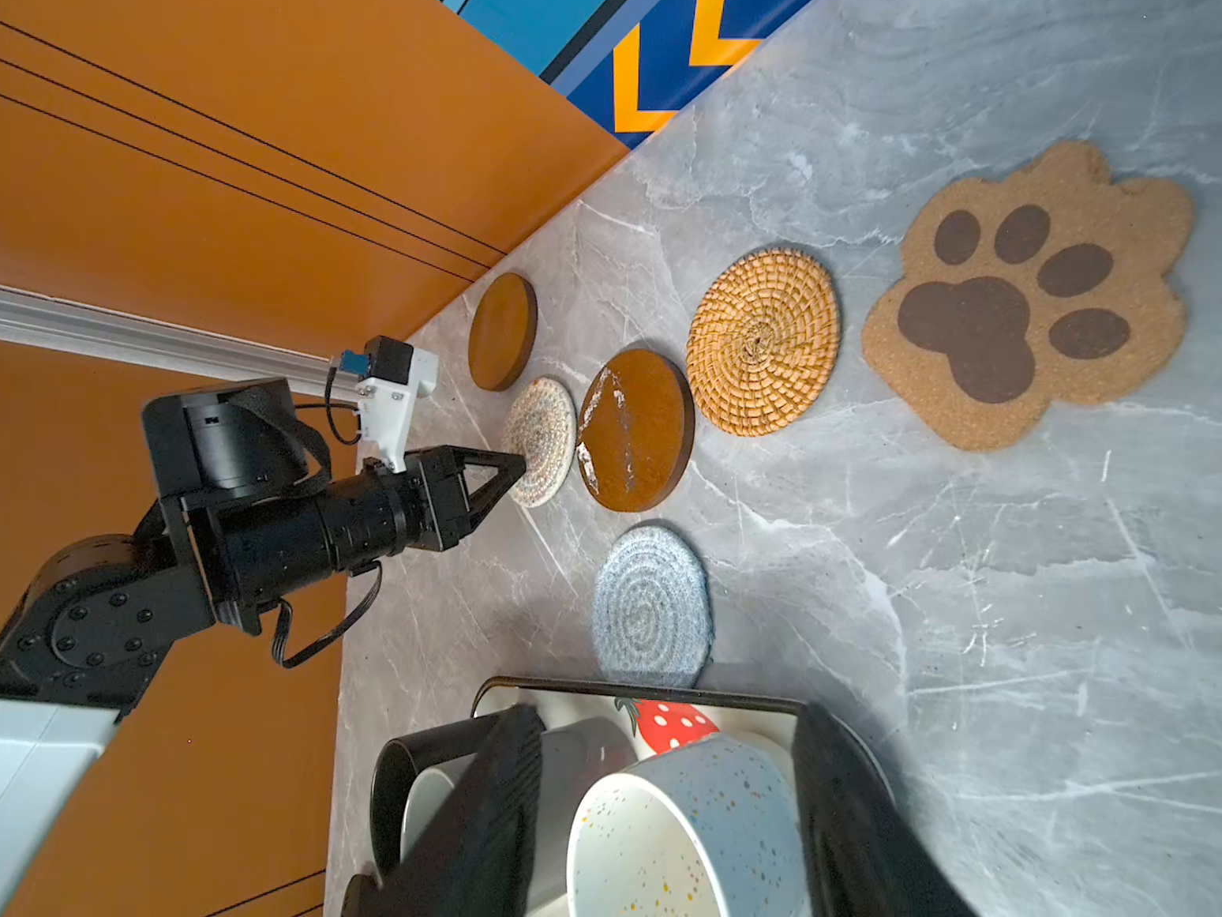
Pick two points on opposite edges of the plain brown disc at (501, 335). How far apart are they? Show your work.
Physical size ≈ 10.9 cm
Opposite edges: (488, 390), (517, 274)
Apparent size = sqrt((517 - 488)^2 + (390 - 274)^2) = 120 px
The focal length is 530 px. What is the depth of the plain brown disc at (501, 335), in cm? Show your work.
Distance from the camera = focal length * physical size / apparent size = 530 * 10.9 / 120 = 48.1 cm
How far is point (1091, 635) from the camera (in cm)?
20.3
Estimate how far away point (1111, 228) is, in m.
0.211
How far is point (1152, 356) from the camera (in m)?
0.198
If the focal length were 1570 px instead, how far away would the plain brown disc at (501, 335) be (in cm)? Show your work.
Distance from the camera = focal length * physical size / apparent size = 1570 * 10.9 / 120 = 142.6 cm
